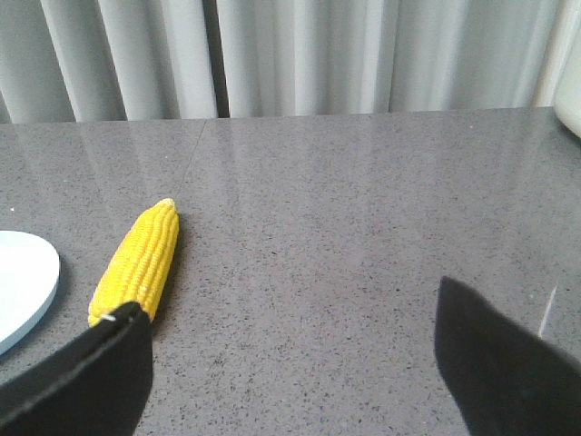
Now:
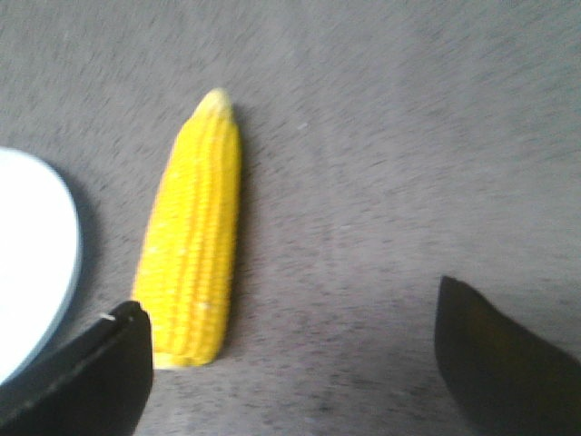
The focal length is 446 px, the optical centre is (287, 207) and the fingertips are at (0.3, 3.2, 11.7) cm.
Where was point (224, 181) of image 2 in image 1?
[167, 235]
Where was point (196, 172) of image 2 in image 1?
[150, 227]
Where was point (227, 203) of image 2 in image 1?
[167, 246]
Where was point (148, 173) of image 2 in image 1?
[112, 249]
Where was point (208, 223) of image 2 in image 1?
[154, 251]
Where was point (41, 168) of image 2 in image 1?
[39, 240]
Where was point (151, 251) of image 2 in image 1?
[114, 263]
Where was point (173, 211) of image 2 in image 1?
[132, 243]
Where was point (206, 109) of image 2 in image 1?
[160, 204]
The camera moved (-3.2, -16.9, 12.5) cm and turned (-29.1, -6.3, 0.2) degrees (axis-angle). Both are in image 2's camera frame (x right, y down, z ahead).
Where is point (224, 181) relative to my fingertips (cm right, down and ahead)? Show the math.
Match in image 1: (167, 235)
Lens distortion: small
Corrected for the turn = (167, 235) rotated by (29.1, 6.3, -0.2) degrees = (209, -3)
Disparity in y = -3 - 181 = -184 px
Pixels from centre = -3 - 207 = -210 px
Depth = (focal length * move down - pixels from centre * move ahead) / disparity = (446 * (-16.9) - (-210) * 12.5) / (-184) = (-7537.4 - (-2625)) / (-184) = -4912.4 / (-184) = 26.7 cm
Right of the camera = (x - centre x) * depth / focal length = (224 - 287) * 26.7 / 446 = -3.8 cm
Down from the camera = (y - centre y) * depth / focal length = (181 - 207) * 26.7 / 446 = -1.6 cm
From the fingertips = (right, down, depth) - fingertips = (-3.8, -1.6, 26.7) - (0.3, 3.2, 11.7) = (-4.1, -4.8, 15.0) cm
Is that point where the fingertips would close? no
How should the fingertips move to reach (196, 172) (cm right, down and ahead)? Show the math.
Match in image 1: (150, 227)
Lens distortion: small
Corrected for the turn = (150, 227) rotated by (29.1, 6.3, -0.2) degrees = (190, -12)
Disparity in y = -12 - 172 = -184 px
Pixels from centre = -12 - 207 = -219 px
Depth = (focal length * move down - pixels from centre * move ahead) / disparity = (446 * (-16.9) - (-219) * 12.5) / (-184) = (-7537.4 - (-2737.5)) / (-184) = -4799.9 / (-184) = 26.1 cm
Right of the camera = (x - centre x) * depth / focal length = (196 - 287) * 26.1 / 446 = -5.3 cm
Down from the camera = (y - centre y) * depth / focal length = (172 - 207) * 26.1 / 446 = -2.0 cm
From the fingertips = (right, down, depth) - fingertips = (-5.3, -2.0, 26.1) - (0.3, 3.2, 11.7) = (-5.6, -5.2, 14.4) cm
Is that point where the fingertips would close? no
